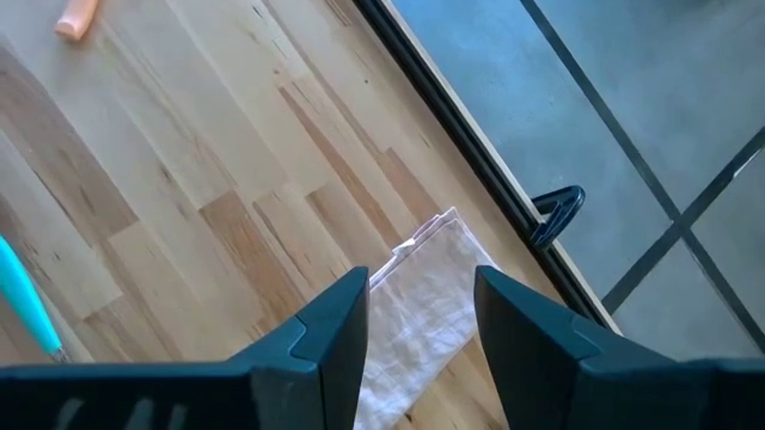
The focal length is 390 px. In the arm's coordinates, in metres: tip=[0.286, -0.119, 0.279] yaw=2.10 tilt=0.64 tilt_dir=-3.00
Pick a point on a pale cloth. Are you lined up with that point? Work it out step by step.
Pale cloth: at (421, 294)
Spot straight below the gripper: (320, 300)
Offset right in the image ~ 0.105 m
Offset up in the image ~ 0.007 m
Image right, in the arm's axes = (cos(yaw), sin(yaw)) = (cos(2.10), sin(2.10)) = (-0.505, 0.863)
Image up, in the arm's axes = (-sin(yaw), cos(yaw)) = (-0.863, -0.505)
Move = offset right * image right + offset up * image up = 0.105 * (-0.505, 0.863) + 0.007 * (-0.863, -0.505) = (-0.059, 0.087) m
Target = tip + move = (0.286, -0.119) + (-0.059, 0.087) = (0.227, -0.032) m
Distance to move = sqrt((-0.059)**2 + 0.087**2) = 0.105 m
Lined up (within 0.02 m)? 0.105 >= 0.02, so no
